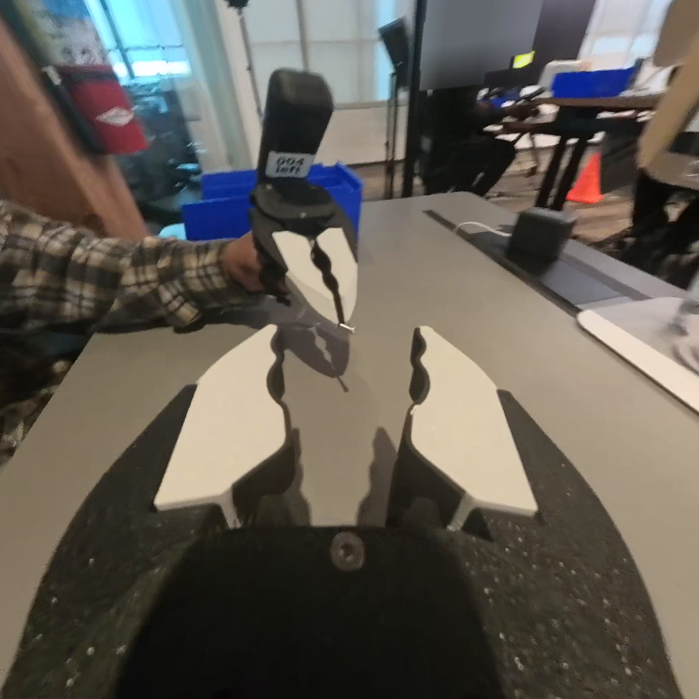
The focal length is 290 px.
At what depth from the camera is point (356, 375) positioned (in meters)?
0.299

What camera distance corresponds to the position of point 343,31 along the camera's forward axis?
12.303 feet

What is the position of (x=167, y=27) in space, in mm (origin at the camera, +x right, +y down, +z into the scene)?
(-1960, -3459, 3154)

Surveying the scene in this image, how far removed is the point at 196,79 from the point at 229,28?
2.117 ft

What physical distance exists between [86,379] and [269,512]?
36.5 centimetres

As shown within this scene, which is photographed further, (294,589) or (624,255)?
(624,255)

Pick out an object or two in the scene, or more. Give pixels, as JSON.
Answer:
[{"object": "thin screw", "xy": [347, 327]}]

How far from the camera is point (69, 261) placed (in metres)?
0.325

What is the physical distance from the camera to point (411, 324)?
36.0 centimetres

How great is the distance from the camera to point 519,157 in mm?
4590

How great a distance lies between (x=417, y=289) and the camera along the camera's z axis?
41.7 centimetres

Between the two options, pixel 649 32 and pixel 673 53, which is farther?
pixel 649 32

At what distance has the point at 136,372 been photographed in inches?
12.43

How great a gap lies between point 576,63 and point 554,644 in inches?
128.68

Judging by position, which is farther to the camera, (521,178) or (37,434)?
(521,178)

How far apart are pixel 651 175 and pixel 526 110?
232.0 centimetres

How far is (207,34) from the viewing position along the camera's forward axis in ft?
10.643

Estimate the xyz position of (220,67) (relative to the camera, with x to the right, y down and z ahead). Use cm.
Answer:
(-151.7, -330.5, 343.7)
